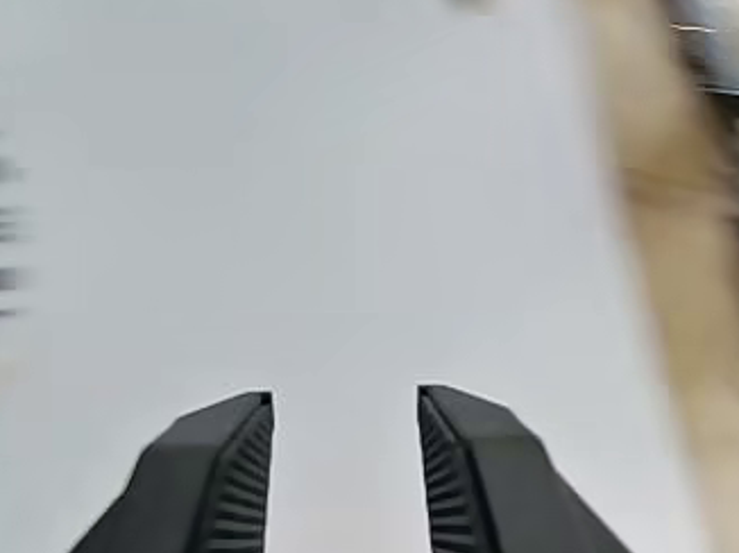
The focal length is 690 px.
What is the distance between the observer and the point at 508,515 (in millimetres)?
66

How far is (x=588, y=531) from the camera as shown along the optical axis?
6.5 centimetres

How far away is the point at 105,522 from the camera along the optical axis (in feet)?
0.215

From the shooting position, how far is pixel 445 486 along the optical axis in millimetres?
81

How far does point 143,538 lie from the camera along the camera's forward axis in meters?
0.064

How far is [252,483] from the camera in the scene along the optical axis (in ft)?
0.283
